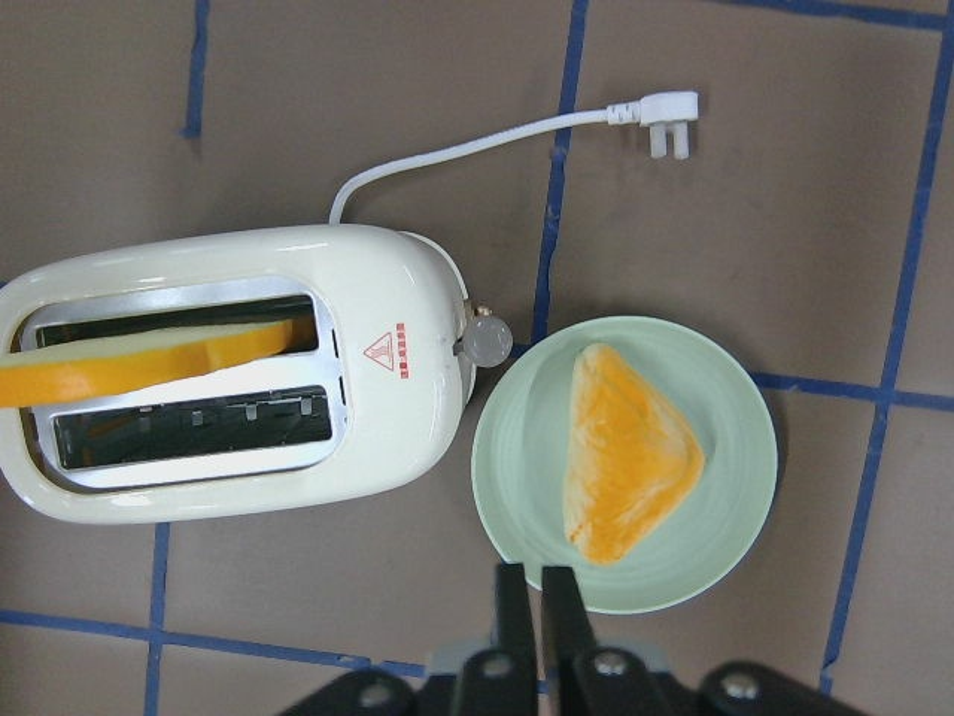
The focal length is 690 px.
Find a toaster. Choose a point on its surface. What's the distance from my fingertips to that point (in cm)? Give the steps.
Where the fingertips would meet: pixel (531, 607), depth ≈ 16.0 cm
Toaster: pixel (346, 416), depth ≈ 31.4 cm
Ahead = object depth − fingertip depth = 31.4 − 16.0 = 15.4 cm
Right of the fingertips ≈ -7.2 cm
Down from the fingertips ≈ -3.1 cm
Distance = √(ahead² + right² + down²) = √(15.4² + (-7.2)² + (-3.1)²) = 17.3 cm
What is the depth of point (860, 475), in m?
0.47
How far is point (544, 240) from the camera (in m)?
0.45
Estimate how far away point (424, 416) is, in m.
0.31
